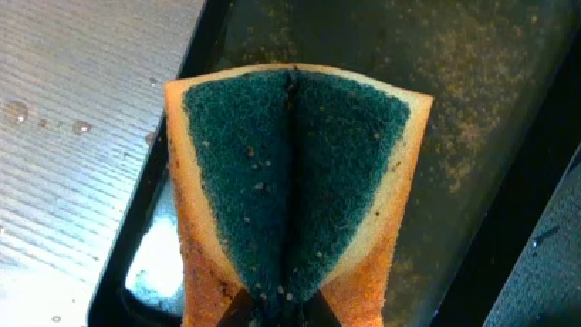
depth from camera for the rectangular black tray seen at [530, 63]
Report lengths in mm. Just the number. 249
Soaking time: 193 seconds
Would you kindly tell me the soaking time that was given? The soaking time given is 193 seconds.
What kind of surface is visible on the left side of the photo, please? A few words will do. A wet, silvery metal surface
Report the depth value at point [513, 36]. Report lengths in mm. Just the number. 245
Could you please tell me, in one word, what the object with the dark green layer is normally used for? Cleaning
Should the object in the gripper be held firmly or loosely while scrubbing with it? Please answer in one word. Firmly
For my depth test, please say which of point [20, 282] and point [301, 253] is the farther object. point [20, 282]
